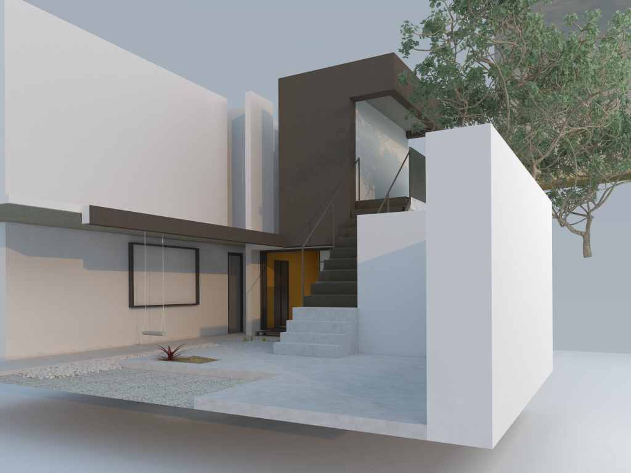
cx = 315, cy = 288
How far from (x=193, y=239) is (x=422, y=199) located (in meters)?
5.02

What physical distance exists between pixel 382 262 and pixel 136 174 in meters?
5.49

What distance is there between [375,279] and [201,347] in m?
3.96

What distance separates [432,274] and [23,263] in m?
7.30

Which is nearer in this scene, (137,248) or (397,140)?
(137,248)

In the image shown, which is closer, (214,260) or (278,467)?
(278,467)

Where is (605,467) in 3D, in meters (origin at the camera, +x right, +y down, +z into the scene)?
(2.90, 1.80, 5.44)

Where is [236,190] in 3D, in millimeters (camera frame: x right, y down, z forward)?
(-2053, -2524, 14107)

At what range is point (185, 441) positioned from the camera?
254 inches

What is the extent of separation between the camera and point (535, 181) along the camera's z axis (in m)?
6.06

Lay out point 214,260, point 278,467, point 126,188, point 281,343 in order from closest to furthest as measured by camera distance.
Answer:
1. point 278,467
2. point 281,343
3. point 126,188
4. point 214,260

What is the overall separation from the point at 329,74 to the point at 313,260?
549cm

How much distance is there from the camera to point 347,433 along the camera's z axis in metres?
6.78

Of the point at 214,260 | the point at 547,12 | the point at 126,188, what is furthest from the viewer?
the point at 547,12

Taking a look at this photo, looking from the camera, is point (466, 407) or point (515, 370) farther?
point (515, 370)

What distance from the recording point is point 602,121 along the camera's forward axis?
1253cm

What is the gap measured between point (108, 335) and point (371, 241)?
5298 millimetres

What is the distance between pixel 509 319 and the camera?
459 centimetres

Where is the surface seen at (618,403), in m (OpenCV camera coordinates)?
(4.71, 1.79, 8.46)

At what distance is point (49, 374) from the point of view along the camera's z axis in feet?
23.8

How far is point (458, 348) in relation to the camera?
4.05 m

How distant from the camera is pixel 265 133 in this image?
44.0 feet

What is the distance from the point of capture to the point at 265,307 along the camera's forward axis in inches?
525
